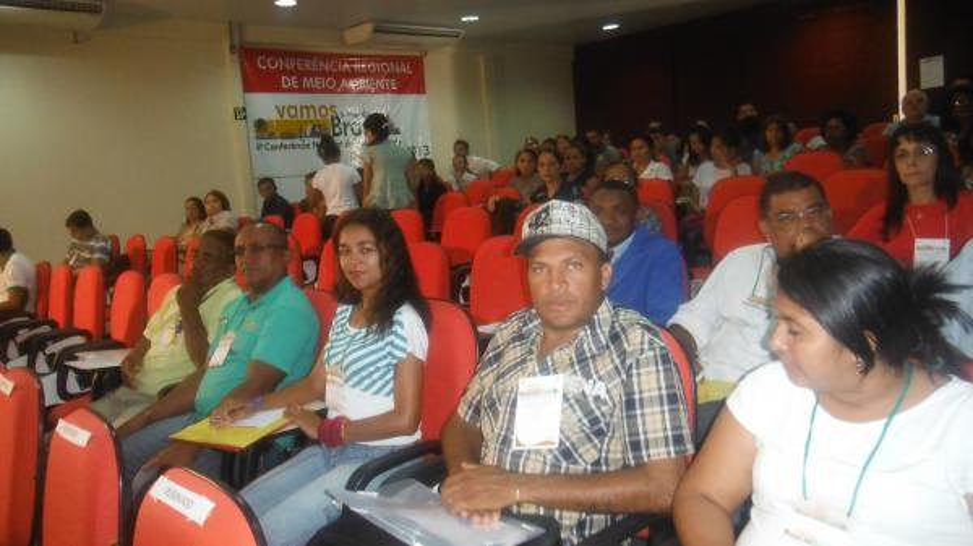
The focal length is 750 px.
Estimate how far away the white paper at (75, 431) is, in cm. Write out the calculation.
Opposite edges: (56, 425), (89, 441)
Actual size ≈ 8.2 cm
Apparent size = √((89 − 56)² + (441 − 425)²) = 37 px
Depth = focal length × actual size / apparent size = 750 × 8.2 / 37 = 166.2 cm
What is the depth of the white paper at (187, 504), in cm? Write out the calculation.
Opposite edges: (154, 482), (209, 516)
Actual size ≈ 11.2 cm
Apparent size = √((209 − 154)² + (516 − 482)²) = 65 px
Depth = focal length × actual size / apparent size = 750 × 11.2 / 65 = 129.2 cm
